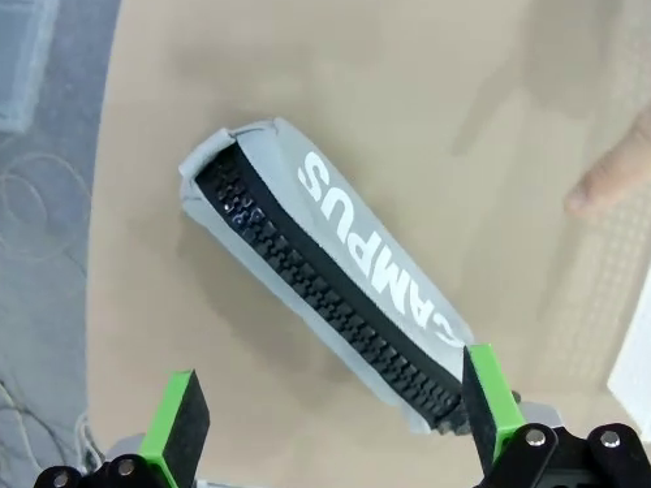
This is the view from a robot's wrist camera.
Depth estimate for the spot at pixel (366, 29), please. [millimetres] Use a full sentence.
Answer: The camera sees the spot at pixel (366, 29) at a depth of 268 mm.
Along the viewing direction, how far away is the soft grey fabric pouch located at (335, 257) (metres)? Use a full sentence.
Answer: The camera is separated from the soft grey fabric pouch located at (335, 257) by 0.210 m.
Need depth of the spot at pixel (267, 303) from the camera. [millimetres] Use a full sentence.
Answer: Relative to the camera, the spot at pixel (267, 303) sits at a depth of 308 mm.
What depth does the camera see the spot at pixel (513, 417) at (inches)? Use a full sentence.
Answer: The spot at pixel (513, 417) is at a depth of 3.7 in.
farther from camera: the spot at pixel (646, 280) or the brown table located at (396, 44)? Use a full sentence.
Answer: When the spot at pixel (646, 280) and the brown table located at (396, 44) are compared by camera distance, the farther is the spot at pixel (646, 280).
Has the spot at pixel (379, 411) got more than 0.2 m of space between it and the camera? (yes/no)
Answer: Yes
